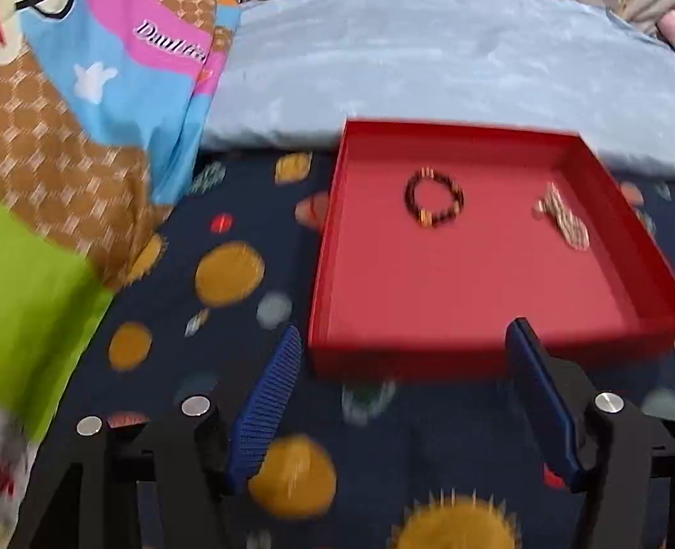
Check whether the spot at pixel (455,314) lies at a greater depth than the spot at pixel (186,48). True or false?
false
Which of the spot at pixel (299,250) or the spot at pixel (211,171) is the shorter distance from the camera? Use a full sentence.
Weighing the spot at pixel (299,250) against the spot at pixel (211,171) for camera distance, the nearer is the spot at pixel (299,250).
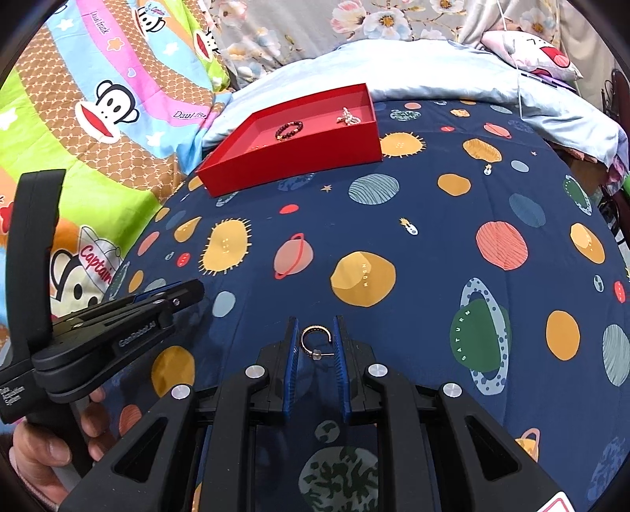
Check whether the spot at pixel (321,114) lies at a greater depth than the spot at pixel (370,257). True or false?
true
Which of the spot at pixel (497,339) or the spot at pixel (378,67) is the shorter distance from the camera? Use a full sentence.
Weighing the spot at pixel (497,339) against the spot at pixel (378,67) for camera distance, the nearer is the spot at pixel (497,339).
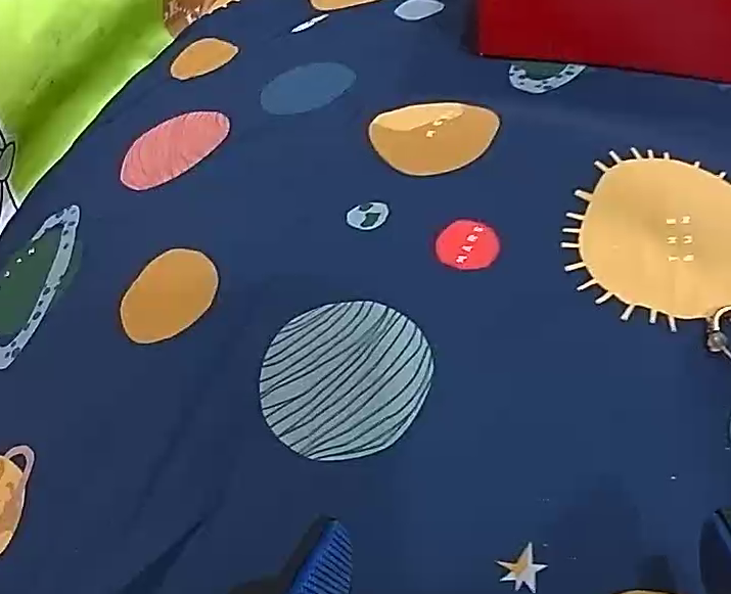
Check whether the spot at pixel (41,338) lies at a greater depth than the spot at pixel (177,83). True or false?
false
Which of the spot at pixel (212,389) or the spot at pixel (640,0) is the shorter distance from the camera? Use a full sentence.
Weighing the spot at pixel (212,389) against the spot at pixel (640,0) for camera distance, the nearer is the spot at pixel (212,389).
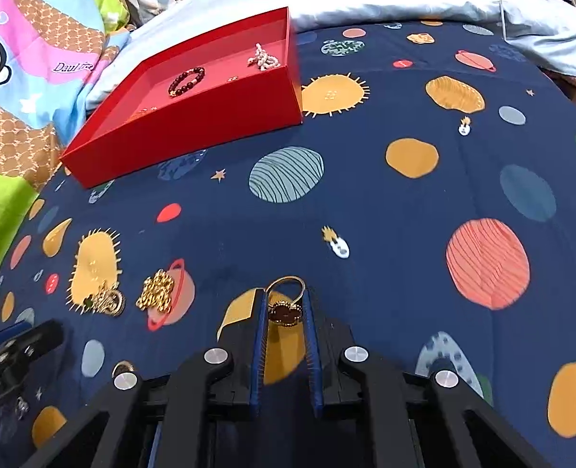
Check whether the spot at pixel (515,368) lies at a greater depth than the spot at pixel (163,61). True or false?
false
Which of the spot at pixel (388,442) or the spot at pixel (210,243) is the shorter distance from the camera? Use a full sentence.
Weighing the spot at pixel (388,442) against the spot at pixel (210,243) for camera distance, the nearer is the spot at pixel (388,442).
